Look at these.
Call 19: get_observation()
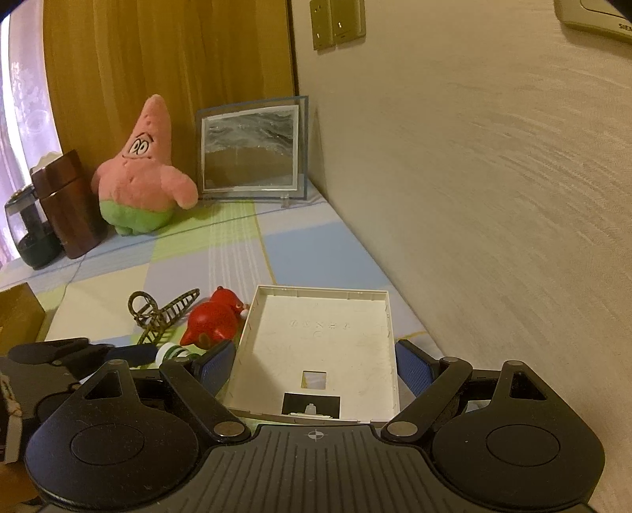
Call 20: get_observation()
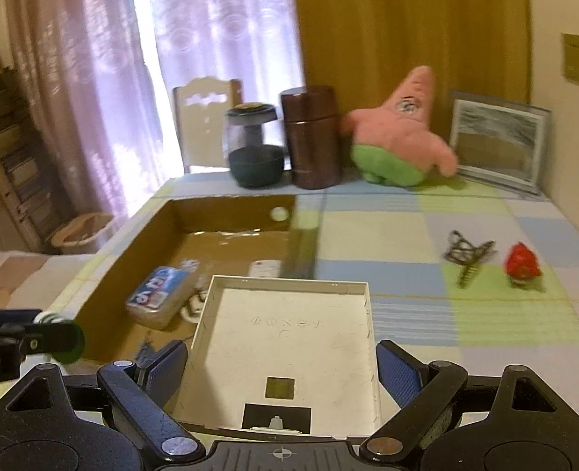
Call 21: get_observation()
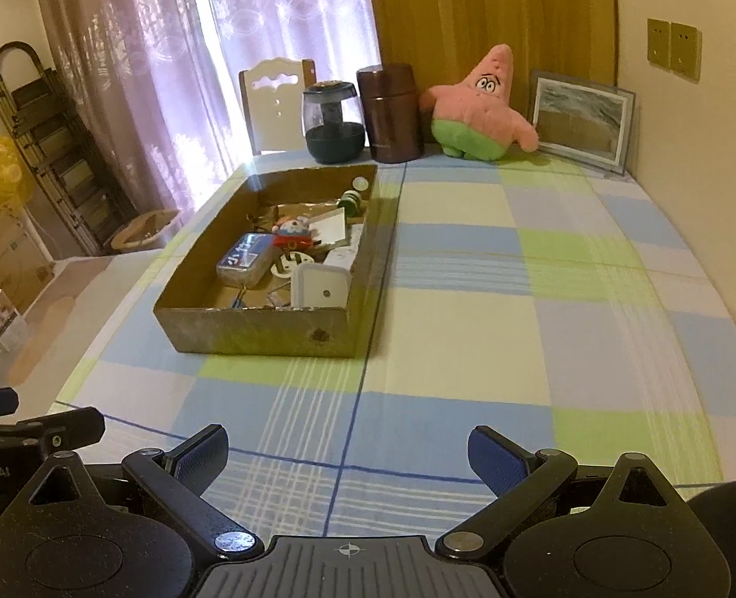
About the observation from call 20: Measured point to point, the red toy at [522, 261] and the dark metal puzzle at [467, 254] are 0.086 m apart.
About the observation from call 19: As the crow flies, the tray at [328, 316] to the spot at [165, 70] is 0.541 m.
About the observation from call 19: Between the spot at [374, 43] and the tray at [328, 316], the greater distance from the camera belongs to the spot at [374, 43].
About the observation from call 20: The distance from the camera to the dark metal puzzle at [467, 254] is 0.440 m.
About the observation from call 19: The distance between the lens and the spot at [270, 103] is 0.429 m.
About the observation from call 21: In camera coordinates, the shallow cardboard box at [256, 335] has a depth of 0.371 m.
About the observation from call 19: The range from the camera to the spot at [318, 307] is 0.167 m.
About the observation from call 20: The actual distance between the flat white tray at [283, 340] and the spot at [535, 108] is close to 0.685 m.
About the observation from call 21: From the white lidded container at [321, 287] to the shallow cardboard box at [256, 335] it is 0.080 m.
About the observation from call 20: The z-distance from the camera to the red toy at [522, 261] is 0.366 m.
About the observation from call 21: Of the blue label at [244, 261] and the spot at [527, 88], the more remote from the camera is the spot at [527, 88].
